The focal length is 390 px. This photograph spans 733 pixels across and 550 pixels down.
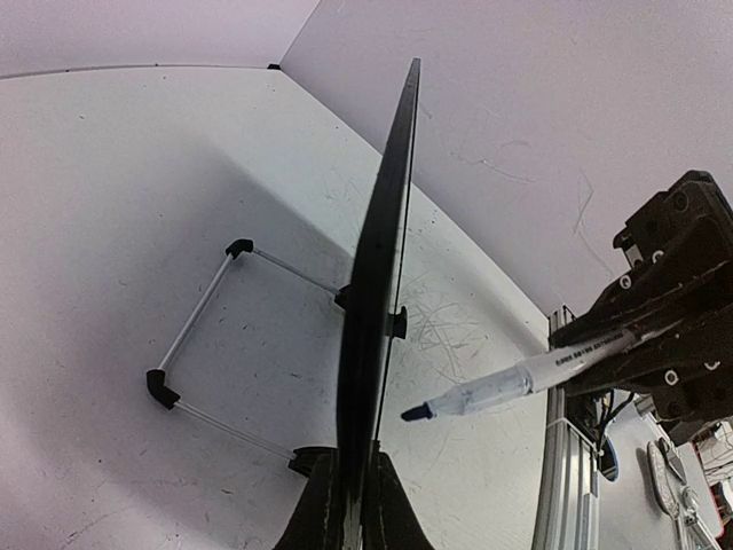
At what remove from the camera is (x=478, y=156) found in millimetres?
643

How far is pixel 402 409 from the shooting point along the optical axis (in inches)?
12.31

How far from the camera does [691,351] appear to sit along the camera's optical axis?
0.089 meters

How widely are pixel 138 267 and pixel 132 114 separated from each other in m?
0.212

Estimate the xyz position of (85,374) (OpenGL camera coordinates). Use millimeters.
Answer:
(-157, -61, -182)

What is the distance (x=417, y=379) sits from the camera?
1.145 ft

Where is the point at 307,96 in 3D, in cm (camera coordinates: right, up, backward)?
(-9.2, 31.8, -67.5)

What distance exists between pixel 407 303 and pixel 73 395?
33.0 centimetres

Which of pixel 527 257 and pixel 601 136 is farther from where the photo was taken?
pixel 527 257

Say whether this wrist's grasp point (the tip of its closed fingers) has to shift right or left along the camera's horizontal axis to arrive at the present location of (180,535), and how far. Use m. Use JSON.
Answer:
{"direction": "left", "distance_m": 0.093}

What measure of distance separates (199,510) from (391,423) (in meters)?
0.167

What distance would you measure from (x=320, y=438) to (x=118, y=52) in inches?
20.73

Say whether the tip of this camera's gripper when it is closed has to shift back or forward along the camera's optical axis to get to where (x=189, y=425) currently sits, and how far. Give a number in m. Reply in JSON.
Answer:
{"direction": "forward", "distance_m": 0.110}

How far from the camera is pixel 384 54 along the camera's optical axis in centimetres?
64.3

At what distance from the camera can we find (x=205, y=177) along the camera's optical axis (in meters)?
0.360

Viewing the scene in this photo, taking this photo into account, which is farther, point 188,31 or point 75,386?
point 188,31

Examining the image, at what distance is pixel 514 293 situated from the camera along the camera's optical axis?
63.1 cm

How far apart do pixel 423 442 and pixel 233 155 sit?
35.3cm

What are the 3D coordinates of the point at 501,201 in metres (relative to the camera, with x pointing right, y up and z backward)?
(0.255, 0.118, -0.652)

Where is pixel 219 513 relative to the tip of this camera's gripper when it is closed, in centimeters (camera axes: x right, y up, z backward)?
(-7.7, -8.5, -8.4)

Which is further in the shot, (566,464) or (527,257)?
(527,257)

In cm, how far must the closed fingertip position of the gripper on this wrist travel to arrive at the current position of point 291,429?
16.6

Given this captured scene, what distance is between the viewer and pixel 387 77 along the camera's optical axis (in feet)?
2.153

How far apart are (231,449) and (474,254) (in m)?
0.517

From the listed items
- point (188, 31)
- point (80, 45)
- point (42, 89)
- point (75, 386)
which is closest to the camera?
point (75, 386)

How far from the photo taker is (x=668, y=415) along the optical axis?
12.7cm

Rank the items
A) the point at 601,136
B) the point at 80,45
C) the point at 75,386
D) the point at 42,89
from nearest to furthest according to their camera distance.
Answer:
the point at 75,386
the point at 42,89
the point at 80,45
the point at 601,136
